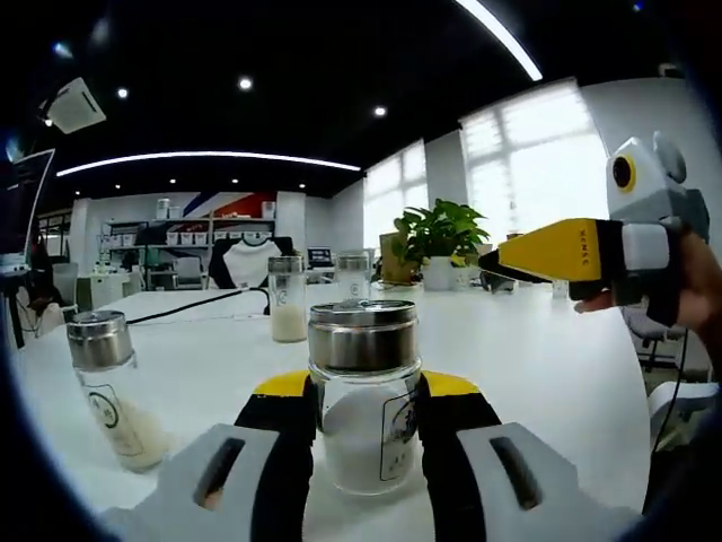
Q: From where this photo was taken, how far away is point (340, 464)?
A: 82 millimeters.
Q: Does the gap between the lens and point (235, 253) exceed 2000 millimeters? Yes or no?
A: No.
Q: Is point (379, 110) further back in the scene than point (432, 173)? Yes or no?
A: No.
Q: Is the camera closer to point (457, 309) than to point (222, 280)? Yes or no?
A: Yes.
